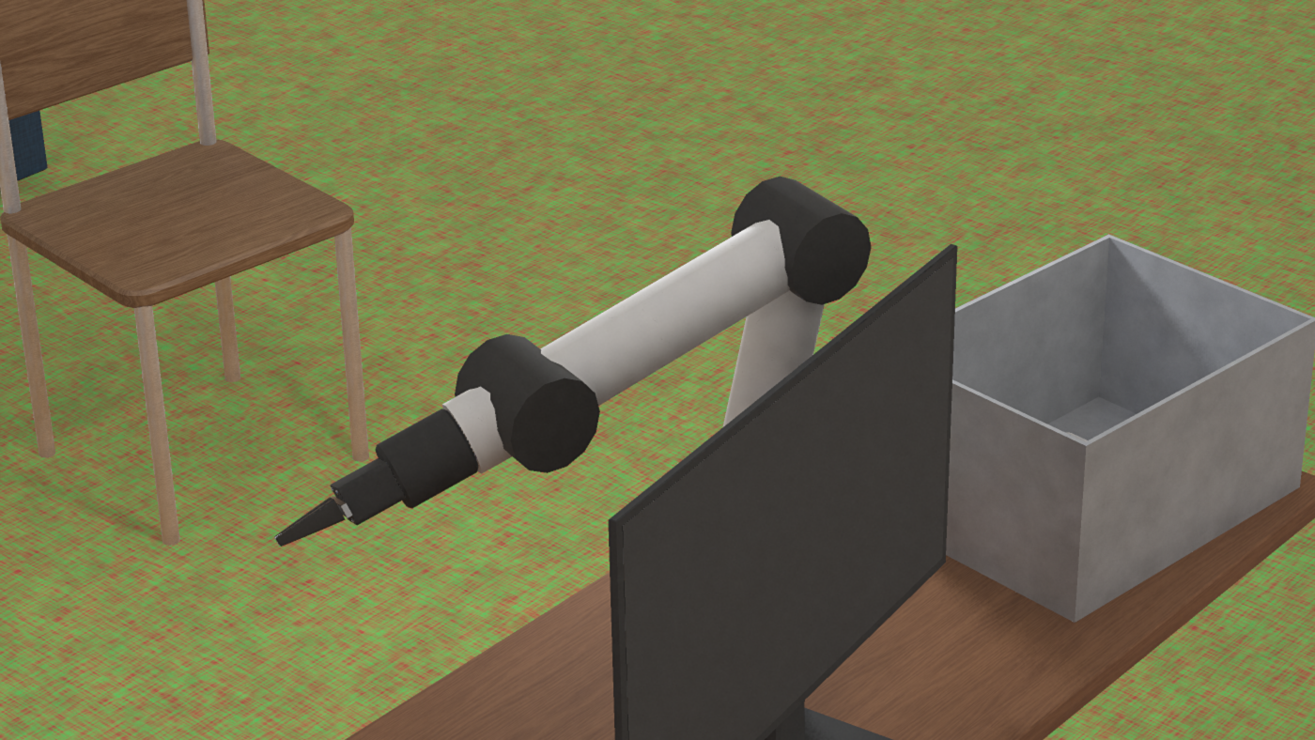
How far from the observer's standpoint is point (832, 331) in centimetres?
511.9

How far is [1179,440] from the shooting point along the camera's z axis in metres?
3.035

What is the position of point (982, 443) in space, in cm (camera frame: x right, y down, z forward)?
(35.0, 7.9, 303.2)

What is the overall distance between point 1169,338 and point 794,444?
2.930 ft

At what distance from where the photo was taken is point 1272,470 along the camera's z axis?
10.483 ft

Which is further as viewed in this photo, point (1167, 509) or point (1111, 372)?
point (1111, 372)

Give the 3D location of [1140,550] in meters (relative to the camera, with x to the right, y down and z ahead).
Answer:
(0.525, 0.197, 3.061)

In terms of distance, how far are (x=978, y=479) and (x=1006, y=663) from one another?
0.215 meters

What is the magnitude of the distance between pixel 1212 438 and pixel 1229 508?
0.388 ft

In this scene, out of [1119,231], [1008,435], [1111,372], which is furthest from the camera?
[1119,231]

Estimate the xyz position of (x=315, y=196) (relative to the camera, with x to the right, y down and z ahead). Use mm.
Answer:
(-558, -282, 4587)

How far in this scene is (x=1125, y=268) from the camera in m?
3.332

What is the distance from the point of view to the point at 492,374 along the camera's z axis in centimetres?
261.4

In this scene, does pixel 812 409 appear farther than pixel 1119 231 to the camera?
No

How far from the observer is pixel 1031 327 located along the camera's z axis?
3290 mm

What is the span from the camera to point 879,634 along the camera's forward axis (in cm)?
300.7

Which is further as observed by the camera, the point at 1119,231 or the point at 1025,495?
the point at 1119,231

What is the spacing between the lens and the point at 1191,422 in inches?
119.63

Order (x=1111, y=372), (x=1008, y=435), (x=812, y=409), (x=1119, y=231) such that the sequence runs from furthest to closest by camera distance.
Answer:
(x=1119, y=231)
(x=1111, y=372)
(x=1008, y=435)
(x=812, y=409)

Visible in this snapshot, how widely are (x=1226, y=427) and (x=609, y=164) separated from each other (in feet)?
9.230

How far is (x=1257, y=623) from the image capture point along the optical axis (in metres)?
4.278

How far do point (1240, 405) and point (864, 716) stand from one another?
57.7 cm

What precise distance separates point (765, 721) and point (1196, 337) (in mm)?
890
